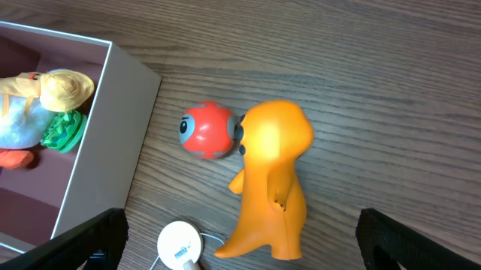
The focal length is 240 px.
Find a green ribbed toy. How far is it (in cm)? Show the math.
Pixel: (64, 132)
Edges: (56, 149), (75, 110)
Size in pixels = sqrt((75 - 56)^2 + (149 - 110)^2) = 43 px
Real size: about 4.8 cm
Distance from the camera = focal length * real size / size in pixels = 240 * 4.8 / 43 = 26.8 cm
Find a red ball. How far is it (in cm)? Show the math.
Pixel: (207, 122)
Edges: (203, 157), (210, 101)
Size in pixels = sqrt((210 - 203)^2 + (157 - 101)^2) = 56 px
Real size: about 5.4 cm
Distance from the camera = focal length * real size / size in pixels = 240 * 5.4 / 56 = 23.1 cm
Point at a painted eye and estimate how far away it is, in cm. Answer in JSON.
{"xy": [188, 123], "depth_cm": 22.7}
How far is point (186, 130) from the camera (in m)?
0.23
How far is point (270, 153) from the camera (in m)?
0.20
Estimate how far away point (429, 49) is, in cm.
25.2
